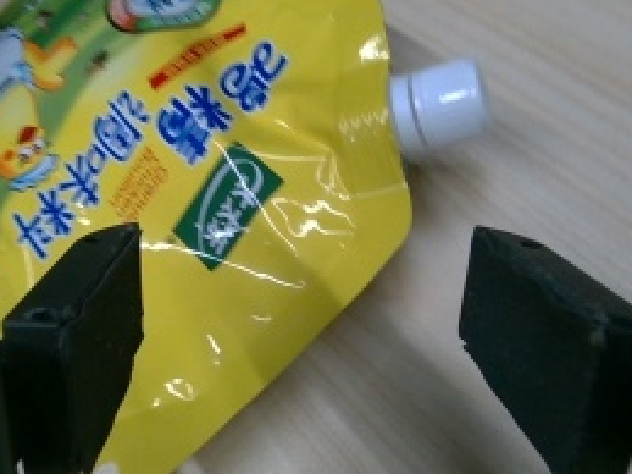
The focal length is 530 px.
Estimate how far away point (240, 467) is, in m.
0.14
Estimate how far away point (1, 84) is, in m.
0.19
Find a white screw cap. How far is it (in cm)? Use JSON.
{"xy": [440, 101], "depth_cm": 13.5}
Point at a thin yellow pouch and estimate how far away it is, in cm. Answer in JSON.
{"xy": [167, 103], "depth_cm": 16.1}
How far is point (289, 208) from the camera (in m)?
0.14
